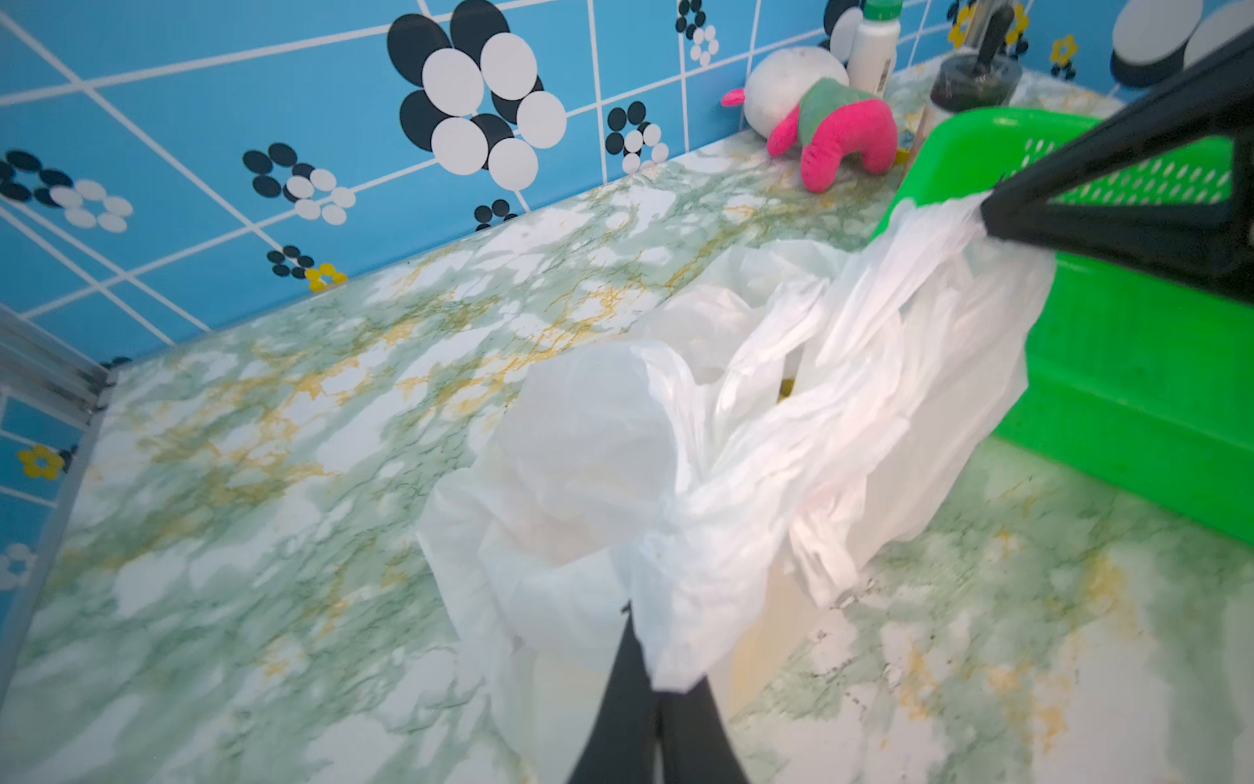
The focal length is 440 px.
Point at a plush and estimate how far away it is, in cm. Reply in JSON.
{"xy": [799, 99], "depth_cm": 47.8}
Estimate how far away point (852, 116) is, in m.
0.425
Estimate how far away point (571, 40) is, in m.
0.448
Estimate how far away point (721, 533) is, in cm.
8.1
